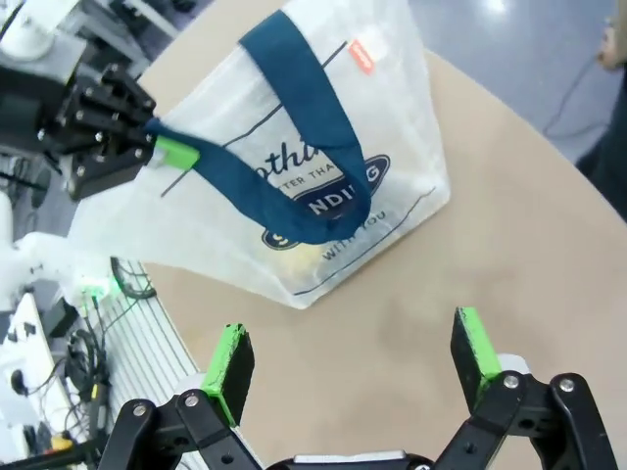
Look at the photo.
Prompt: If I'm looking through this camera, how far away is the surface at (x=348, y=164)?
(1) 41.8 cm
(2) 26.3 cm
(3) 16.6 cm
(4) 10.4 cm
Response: 2

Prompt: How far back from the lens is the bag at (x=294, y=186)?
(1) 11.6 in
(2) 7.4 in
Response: 1

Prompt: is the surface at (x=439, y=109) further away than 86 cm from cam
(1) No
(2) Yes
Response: 1

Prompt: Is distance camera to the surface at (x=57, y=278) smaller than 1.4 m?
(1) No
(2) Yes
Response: 2

